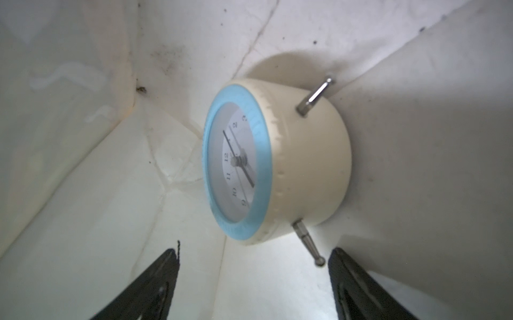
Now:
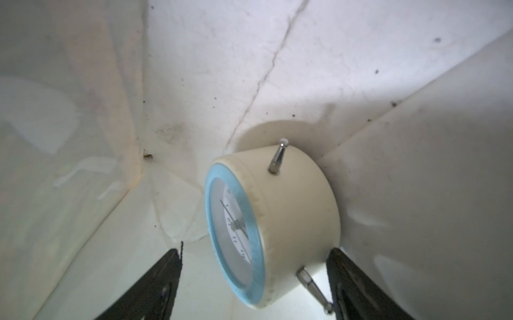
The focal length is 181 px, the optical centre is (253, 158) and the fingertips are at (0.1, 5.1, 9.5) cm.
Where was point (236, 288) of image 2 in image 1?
[224, 222]
